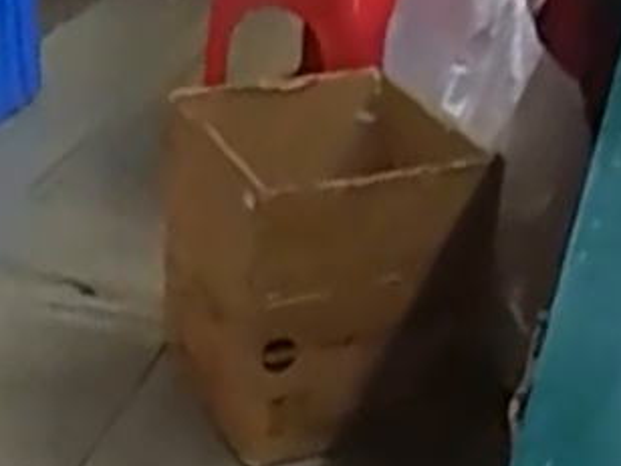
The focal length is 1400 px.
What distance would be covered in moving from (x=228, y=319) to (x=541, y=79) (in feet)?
1.78

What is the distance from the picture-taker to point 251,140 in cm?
154.2

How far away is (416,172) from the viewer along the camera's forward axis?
1503 millimetres

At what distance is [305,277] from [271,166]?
12.3 cm

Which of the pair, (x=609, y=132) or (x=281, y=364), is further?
(x=281, y=364)

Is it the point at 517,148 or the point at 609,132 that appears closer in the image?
the point at 609,132

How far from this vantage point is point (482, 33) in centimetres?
175.8

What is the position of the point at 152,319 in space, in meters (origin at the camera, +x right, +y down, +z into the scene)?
(-0.205, 0.112, 1.804)

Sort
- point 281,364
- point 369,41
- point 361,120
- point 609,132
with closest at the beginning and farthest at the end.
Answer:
point 609,132, point 281,364, point 361,120, point 369,41

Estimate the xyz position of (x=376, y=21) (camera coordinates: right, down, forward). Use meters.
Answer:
(0.087, -0.284, 1.895)

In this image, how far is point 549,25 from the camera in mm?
1812

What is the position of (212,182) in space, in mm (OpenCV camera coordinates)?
(-110, -57, 1575)

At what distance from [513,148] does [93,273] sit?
1.944ft

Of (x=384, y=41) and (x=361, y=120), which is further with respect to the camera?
(x=384, y=41)

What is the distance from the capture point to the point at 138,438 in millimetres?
1740

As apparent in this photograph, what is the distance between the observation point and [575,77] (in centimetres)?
169.1

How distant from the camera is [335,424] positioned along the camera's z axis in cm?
158.6

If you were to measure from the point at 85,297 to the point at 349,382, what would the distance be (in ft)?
1.54

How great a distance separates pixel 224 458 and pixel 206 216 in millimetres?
294

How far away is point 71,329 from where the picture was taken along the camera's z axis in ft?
6.20

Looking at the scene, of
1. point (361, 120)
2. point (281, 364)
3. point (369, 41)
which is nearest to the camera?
point (281, 364)

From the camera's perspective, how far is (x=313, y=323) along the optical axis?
1.63m

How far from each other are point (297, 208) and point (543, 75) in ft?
1.59
